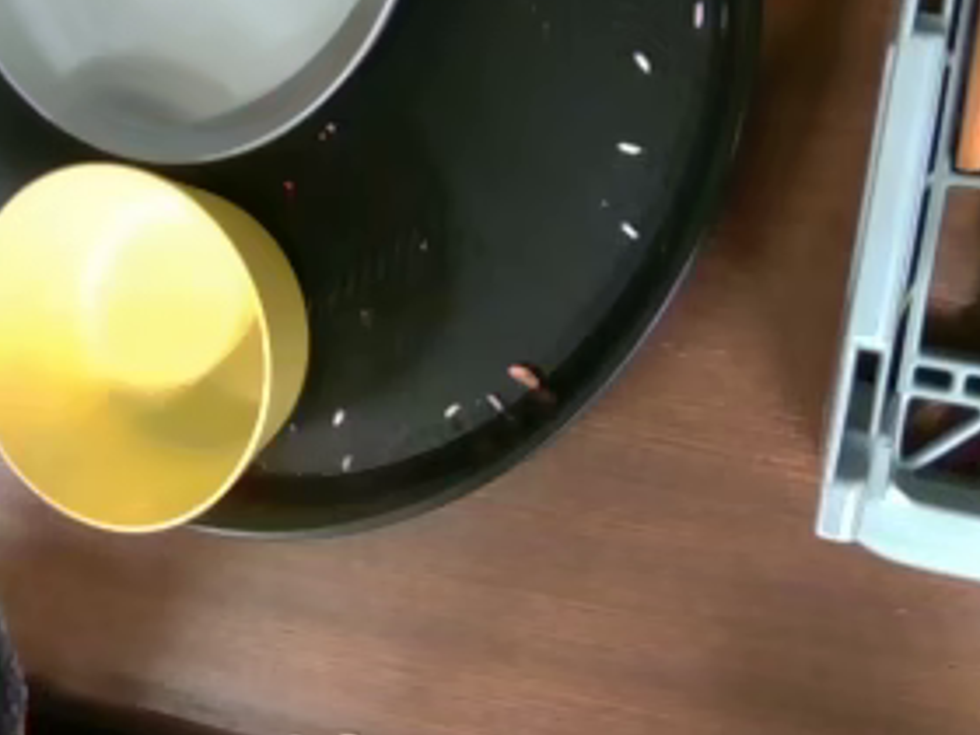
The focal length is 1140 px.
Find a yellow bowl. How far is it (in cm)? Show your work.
Location: (131, 288)
Endpoints: (0, 212), (248, 460)
Apparent size = sqrt((248 - 0)^2 + (460 - 212)^2) = 351 px
Physical size: about 11.6 cm
Depth = focal length * physical size / apparent size = 1140 * 11.6 / 351 = 37.7 cm
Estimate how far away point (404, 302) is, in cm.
38.3
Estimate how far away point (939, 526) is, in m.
0.309
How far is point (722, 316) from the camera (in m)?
0.354
